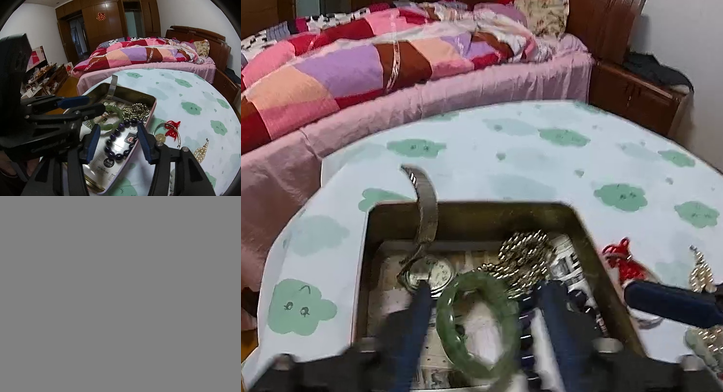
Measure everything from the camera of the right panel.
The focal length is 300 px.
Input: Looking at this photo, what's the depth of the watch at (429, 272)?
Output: around 7.6 inches
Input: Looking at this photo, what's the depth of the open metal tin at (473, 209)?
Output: around 8.2 inches
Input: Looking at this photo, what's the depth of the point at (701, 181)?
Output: around 13.1 inches
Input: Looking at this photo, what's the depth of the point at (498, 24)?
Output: around 50.8 inches
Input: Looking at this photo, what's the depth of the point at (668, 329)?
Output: around 7.0 inches
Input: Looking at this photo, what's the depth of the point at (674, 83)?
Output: around 50.5 inches
